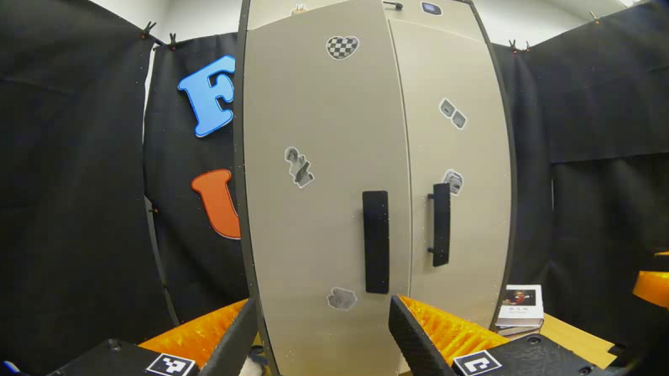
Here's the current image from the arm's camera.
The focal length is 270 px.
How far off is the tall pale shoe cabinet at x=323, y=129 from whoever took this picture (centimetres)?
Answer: 35.9 centimetres
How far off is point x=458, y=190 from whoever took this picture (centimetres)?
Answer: 37.4 centimetres
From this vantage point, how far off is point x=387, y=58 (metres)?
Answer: 0.317 metres
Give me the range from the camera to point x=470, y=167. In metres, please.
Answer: 0.381 metres
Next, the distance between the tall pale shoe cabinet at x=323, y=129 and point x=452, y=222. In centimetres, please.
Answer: 24.3 centimetres
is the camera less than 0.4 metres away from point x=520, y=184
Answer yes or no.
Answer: No
